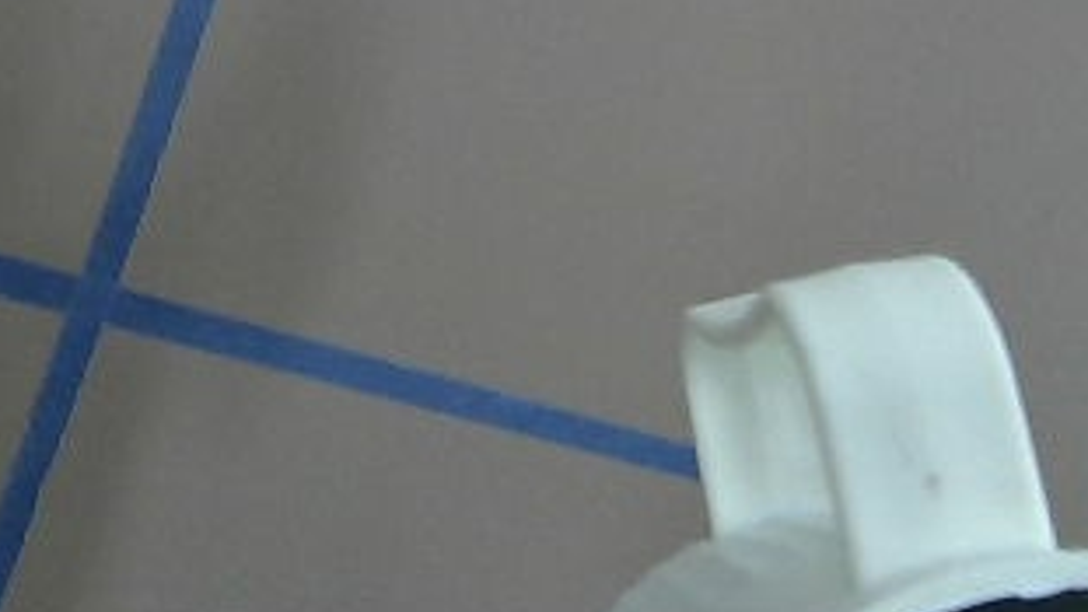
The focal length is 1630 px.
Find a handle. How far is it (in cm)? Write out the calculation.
Location: (858, 403)
Edge pixels: (823, 276), (893, 575)
Apparent size = √((893 - 823)² + (575 - 276)²) = 307 px
Physical size ≈ 2.7 cm
Distance = focal length · physical size / apparent size = 1630 · 2.7 / 307 = 14.3 cm
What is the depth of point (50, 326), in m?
0.403
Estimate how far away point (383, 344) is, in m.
0.446
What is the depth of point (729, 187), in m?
0.493
